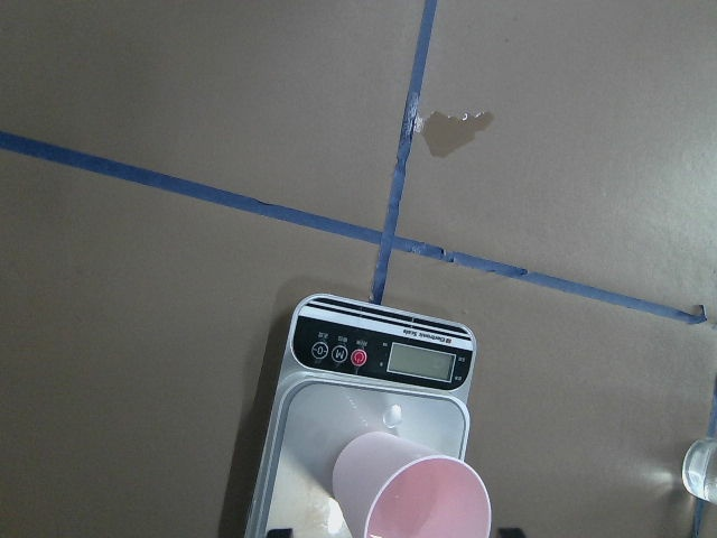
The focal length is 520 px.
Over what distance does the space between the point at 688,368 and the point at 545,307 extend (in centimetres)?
19.0

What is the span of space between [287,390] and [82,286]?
0.14m

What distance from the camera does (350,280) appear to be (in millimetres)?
385

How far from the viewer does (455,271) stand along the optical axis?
417 millimetres

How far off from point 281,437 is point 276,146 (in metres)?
0.20

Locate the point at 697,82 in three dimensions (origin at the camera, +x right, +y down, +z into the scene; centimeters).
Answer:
(33.6, -18.8, 51.4)

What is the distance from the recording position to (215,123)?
34.8 centimetres

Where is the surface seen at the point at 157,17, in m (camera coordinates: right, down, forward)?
(-0.129, -0.164, 0.334)

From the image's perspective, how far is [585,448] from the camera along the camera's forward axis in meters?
0.47

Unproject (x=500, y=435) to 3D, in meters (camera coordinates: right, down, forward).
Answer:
(0.118, 0.136, 0.434)

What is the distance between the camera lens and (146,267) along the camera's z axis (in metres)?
0.33

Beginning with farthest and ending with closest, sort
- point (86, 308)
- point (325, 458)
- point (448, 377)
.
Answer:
point (448, 377) > point (325, 458) > point (86, 308)

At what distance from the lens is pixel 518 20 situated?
435 millimetres

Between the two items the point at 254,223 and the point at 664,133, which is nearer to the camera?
the point at 254,223

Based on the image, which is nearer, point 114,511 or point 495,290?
point 114,511

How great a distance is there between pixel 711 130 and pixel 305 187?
0.43m

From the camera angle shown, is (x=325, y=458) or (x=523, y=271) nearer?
(x=325, y=458)

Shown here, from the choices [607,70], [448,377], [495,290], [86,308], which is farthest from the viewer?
[607,70]

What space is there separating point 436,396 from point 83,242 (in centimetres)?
25.4

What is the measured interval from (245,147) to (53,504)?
255 millimetres

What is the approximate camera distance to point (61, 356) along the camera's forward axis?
316mm

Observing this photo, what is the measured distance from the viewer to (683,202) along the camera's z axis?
20.07 inches

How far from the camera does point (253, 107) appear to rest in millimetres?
357
